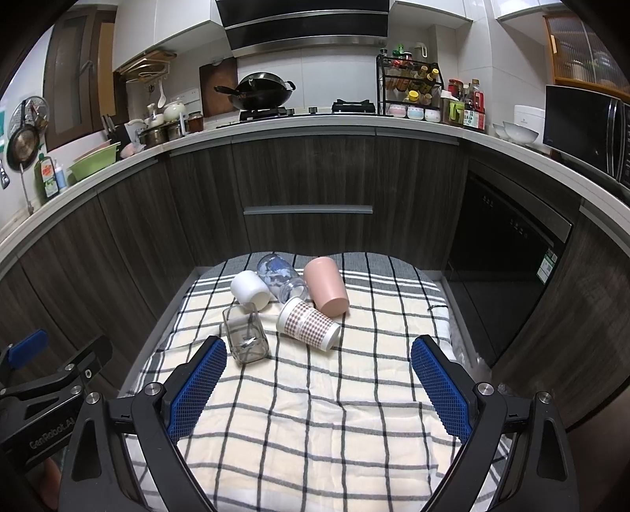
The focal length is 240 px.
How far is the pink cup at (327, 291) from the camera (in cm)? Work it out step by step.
True span ≈ 12.5 cm
Edges: (316, 258), (336, 316)
Apparent span = √((336 − 316)² + (316 − 258)²) = 61 px
Distance = focal length × true span / apparent span = 240 × 12.5 / 61 = 49.2 cm
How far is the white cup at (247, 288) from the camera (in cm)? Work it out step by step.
True span ≈ 8.5 cm
Edges: (236, 275), (264, 307)
Apparent span = √((264 − 236)² + (307 − 275)²) = 43 px
Distance = focal length × true span / apparent span = 240 × 8.5 / 43 = 47.4 cm
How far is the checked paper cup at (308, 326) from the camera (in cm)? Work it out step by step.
True span ≈ 5.9 cm
Edges: (302, 341), (316, 309)
Apparent span = √((316 − 302)² + (341 − 309)²) = 35 px
Distance = focal length × true span / apparent span = 240 × 5.9 / 35 = 40.5 cm
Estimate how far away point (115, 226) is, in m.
0.688
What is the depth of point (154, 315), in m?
0.952
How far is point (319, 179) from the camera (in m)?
0.969
